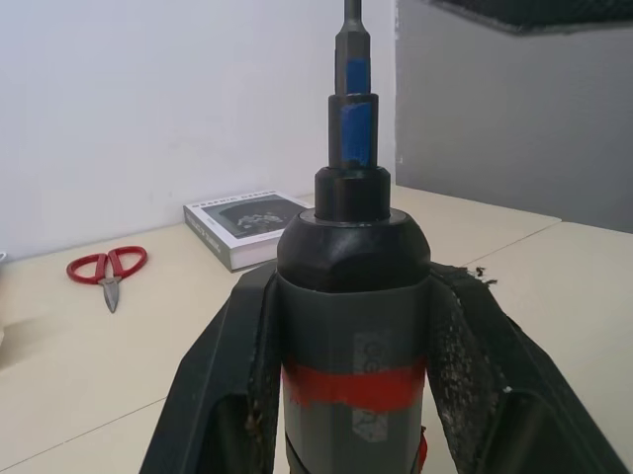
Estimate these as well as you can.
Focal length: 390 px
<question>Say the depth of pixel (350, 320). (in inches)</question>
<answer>Pixel (350, 320) sits about 3 inches away.</answer>
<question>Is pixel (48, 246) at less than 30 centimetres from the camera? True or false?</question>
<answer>false</answer>
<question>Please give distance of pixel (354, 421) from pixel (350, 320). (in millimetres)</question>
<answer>Roughly 23 millimetres.</answer>
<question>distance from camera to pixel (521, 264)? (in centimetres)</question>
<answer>About 41 centimetres from the camera.</answer>
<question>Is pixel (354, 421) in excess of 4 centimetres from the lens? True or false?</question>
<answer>true</answer>
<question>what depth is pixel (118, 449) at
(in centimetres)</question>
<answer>About 21 centimetres.</answer>
